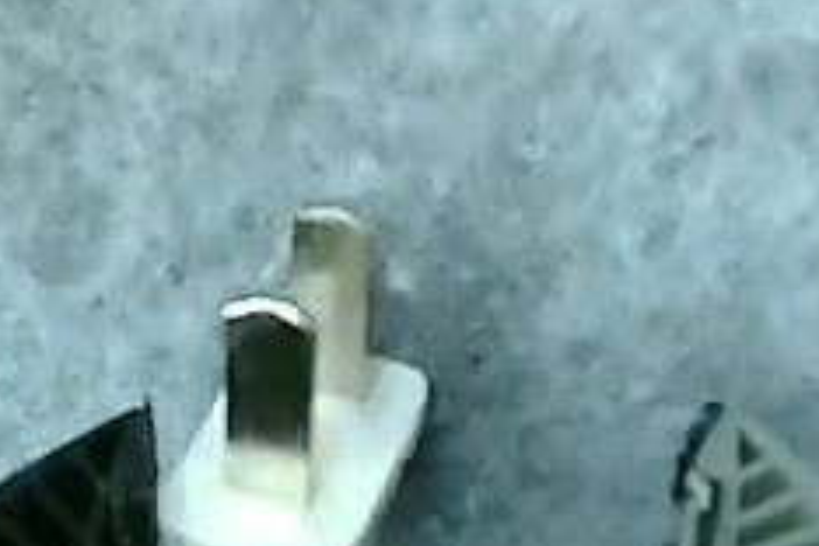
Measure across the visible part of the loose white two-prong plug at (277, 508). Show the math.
True size ≈ 1.5 cm
Edge pixels: (175, 482), (372, 533)
Size in pixels = √((372 − 175)² + (533 − 482)²) = 203 px
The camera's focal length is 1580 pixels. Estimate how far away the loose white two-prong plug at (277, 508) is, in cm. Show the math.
Distance from the camera = focal length × true size ÷ size in pixels = 1580 × 1.5 ÷ 203 = 11.7 cm
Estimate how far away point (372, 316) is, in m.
0.12
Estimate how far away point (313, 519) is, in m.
0.12
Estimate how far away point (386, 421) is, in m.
0.12
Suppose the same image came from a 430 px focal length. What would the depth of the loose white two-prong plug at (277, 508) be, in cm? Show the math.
Distance from the camera = focal length × true size ÷ size in pixels = 430 × 1.5 ÷ 203 = 3.2 cm
